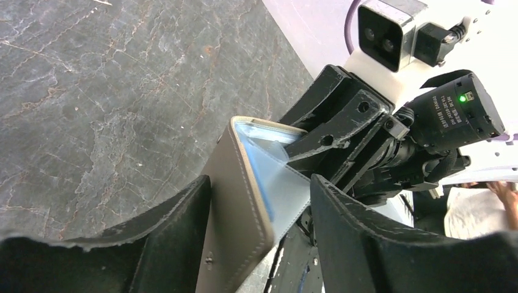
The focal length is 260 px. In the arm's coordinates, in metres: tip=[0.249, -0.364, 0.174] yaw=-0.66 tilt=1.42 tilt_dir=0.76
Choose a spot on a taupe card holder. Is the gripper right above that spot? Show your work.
Taupe card holder: pixel (240, 240)
Where the gripper would land: (139, 222)
Offset right in the picture ≈ -0.027 m, after correcting for the viewing angle (in raw pixels, the point is right of the landing spot)
Offset up in the picture ≈ -0.036 m
Picture right, in the arm's axes = (cos(yaw), sin(yaw)) = (cos(-0.66), sin(-0.66)) = (0.790, -0.613)
Picture up, in the arm's axes = (-sin(yaw), cos(yaw)) = (0.613, 0.790)
Move = offset right × picture right + offset up × picture up = -0.027 × (0.790, -0.613) + (-0.036) × (0.613, 0.790) = (-0.043, -0.012) m
New position = tip + move = (0.249, -0.364) + (-0.043, -0.012) = (0.206, -0.376) m
Distance to move = √((-0.043)² + (-0.012)²) = 0.045 m
Lined up (within 0.02 m)? 0.045 ≥ 0.02, so no
